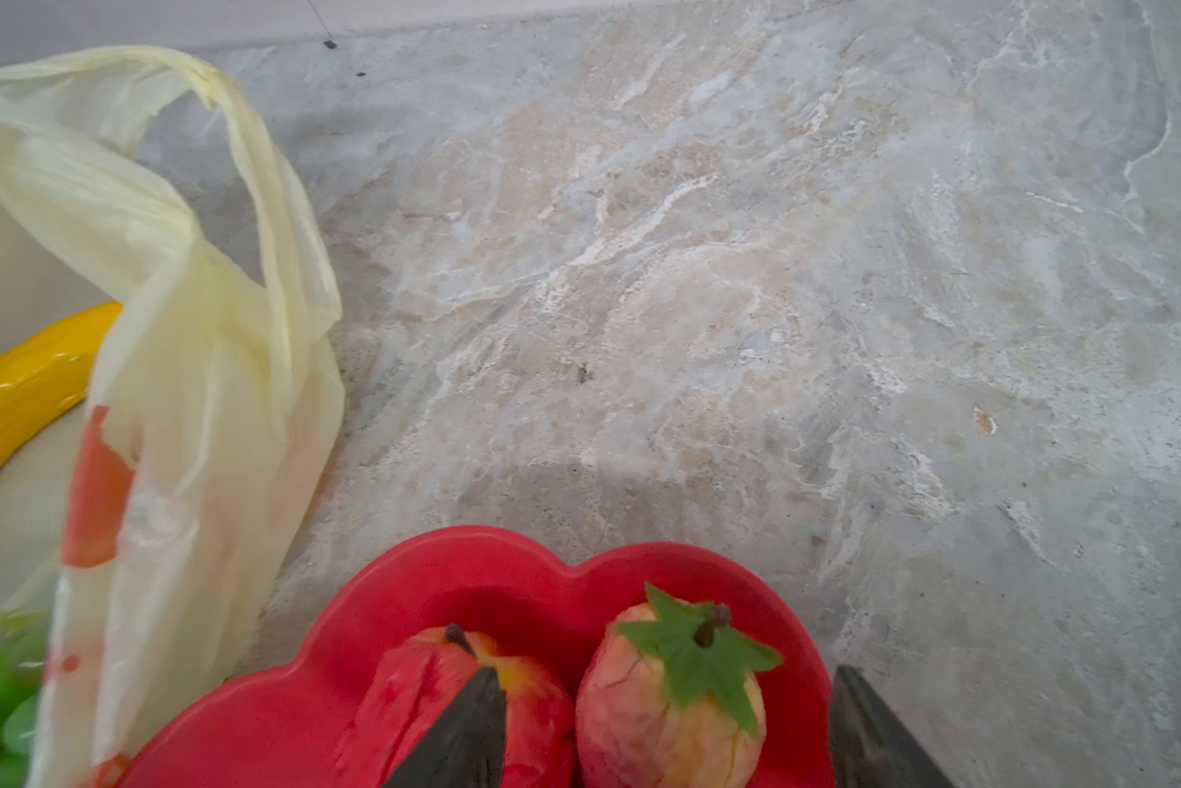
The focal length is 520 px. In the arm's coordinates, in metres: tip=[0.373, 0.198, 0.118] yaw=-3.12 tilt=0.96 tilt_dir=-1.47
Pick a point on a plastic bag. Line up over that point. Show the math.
Plastic bag: pixel (215, 384)
Going straight down, the gripper lands at: (685, 690)
Error right in the image ≈ -0.166 m
Error up in the image ≈ 0.089 m
Image right, in the arm's axes = (cos(yaw), sin(yaw)) = (cos(-3.12), sin(-3.12)) = (-1.000, -0.022)
Image up, in the arm's axes = (-sin(yaw), cos(yaw)) = (0.022, -1.000)
Move = error right * image right + error up * image up = -0.166 * (-1.000, -0.022) + 0.089 * (0.022, -1.000) = (0.168, -0.085) m
Goal = tip + move = (0.373, 0.198) + (0.168, -0.085) = (0.541, 0.113) m
Length of the move = sqrt(0.168^2 + (-0.085)^2) = 0.188 m
Already lined up (within 0.02 m)? 0.188 >= 0.02, so no
